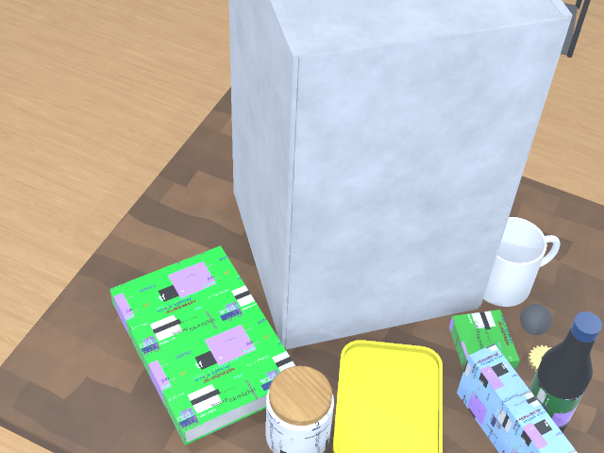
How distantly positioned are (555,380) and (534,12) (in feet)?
1.395

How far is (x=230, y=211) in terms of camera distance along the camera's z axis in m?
1.432

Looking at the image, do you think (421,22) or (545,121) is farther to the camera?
(545,121)

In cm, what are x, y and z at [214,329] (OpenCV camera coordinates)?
(-11.6, 13.7, 125.2)

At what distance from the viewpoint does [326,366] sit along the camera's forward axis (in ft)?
4.141

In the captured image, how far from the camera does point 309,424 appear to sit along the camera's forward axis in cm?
109.8

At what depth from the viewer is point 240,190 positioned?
1387 millimetres

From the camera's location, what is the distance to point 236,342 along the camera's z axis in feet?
4.072

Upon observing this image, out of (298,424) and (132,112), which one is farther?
(132,112)

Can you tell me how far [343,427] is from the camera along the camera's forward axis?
3.940 feet

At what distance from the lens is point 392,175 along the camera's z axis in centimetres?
105.8

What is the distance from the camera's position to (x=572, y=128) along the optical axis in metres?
2.860

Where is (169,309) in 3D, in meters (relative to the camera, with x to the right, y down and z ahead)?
(-0.179, 0.111, 1.271)

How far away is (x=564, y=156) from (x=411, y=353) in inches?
65.95

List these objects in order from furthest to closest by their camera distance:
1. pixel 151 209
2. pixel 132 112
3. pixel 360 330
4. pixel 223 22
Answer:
pixel 223 22 → pixel 132 112 → pixel 151 209 → pixel 360 330

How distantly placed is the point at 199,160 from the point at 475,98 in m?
0.609

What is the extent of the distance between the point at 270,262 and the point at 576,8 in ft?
7.760
